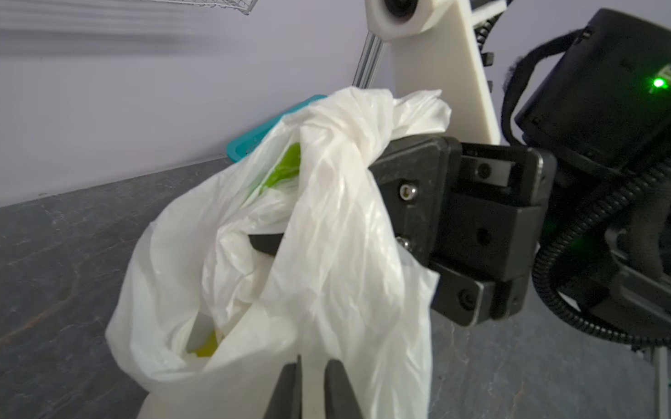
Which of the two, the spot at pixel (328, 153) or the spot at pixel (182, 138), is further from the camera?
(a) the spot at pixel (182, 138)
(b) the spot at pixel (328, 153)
(a) the spot at pixel (182, 138)
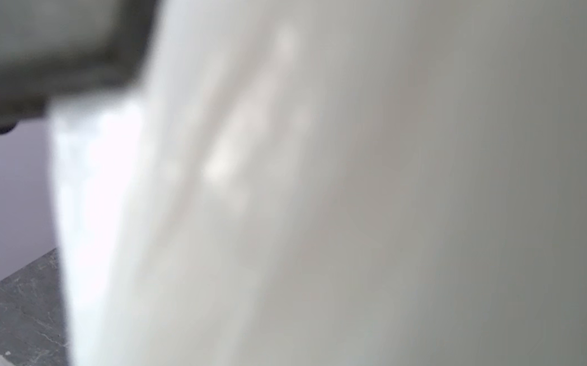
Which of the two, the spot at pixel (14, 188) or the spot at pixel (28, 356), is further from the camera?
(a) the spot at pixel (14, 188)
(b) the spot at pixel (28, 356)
(a) the spot at pixel (14, 188)
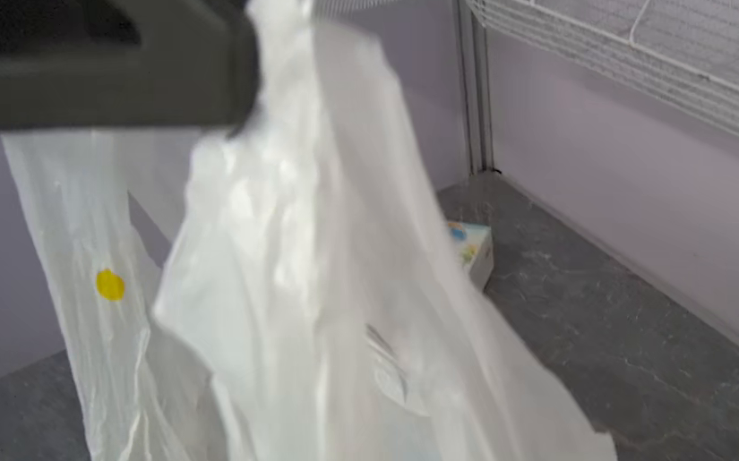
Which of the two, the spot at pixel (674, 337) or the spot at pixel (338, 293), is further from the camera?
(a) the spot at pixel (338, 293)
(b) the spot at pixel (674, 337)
(b) the spot at pixel (674, 337)
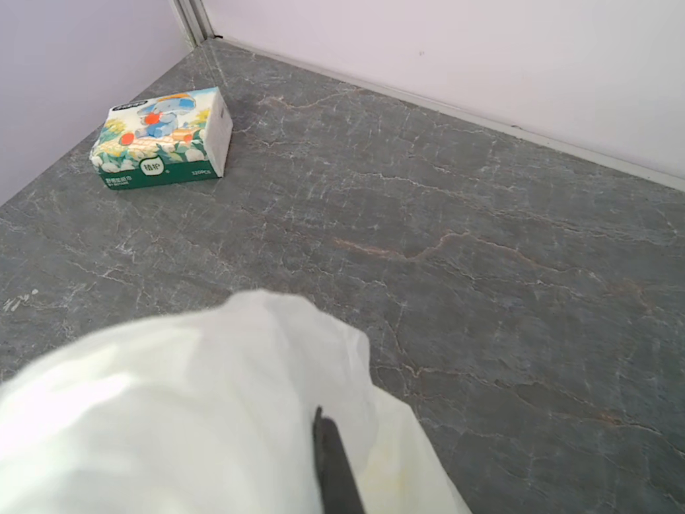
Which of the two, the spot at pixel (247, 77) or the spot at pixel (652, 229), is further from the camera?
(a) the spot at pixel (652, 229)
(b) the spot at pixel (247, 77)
(b) the spot at pixel (247, 77)
